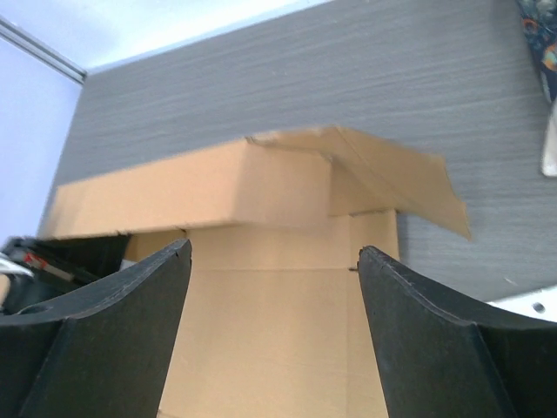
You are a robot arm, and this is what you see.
am I lined up on the box at pixel (277, 209) to within 4cm
no
Along the gripper's axis, how far is the box at pixel (277, 209) ahead of the jaws in centimeters?
6.6
